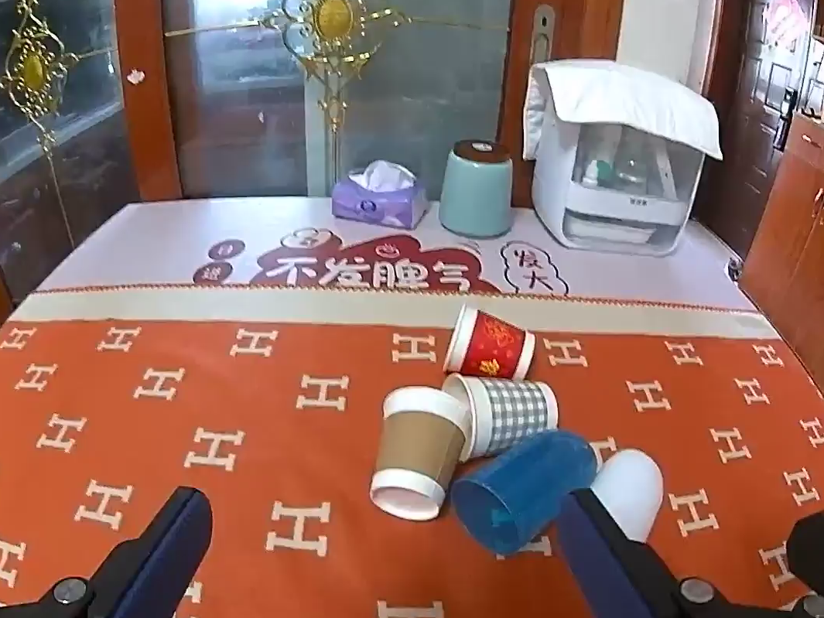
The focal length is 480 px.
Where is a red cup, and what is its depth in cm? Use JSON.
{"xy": [486, 346], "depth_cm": 44.4}
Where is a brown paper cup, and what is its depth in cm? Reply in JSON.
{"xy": [426, 422], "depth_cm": 35.7}
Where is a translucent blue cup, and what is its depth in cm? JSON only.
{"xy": [504, 503], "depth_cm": 30.5}
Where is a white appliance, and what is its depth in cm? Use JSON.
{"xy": [620, 139], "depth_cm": 61.6}
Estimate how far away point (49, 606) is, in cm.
6.3
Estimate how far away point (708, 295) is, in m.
0.640
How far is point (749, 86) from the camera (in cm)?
213.9
